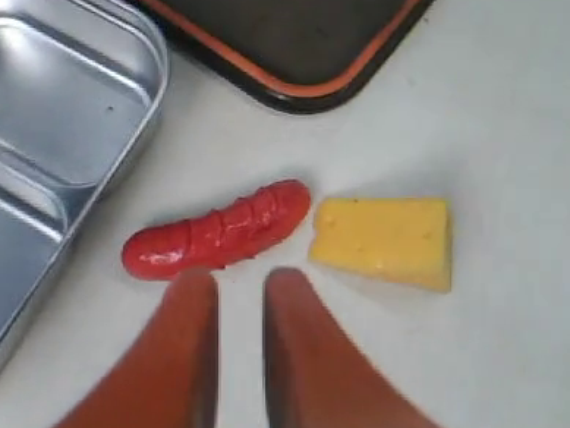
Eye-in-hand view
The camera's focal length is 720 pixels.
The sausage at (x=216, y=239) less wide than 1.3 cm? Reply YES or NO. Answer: NO
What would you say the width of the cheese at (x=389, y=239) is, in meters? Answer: 0.036 m
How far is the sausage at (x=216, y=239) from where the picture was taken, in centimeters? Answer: 33.5 cm
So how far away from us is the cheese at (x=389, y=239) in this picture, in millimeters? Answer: 330 mm
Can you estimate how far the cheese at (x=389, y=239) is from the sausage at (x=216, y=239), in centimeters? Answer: 7.9 cm
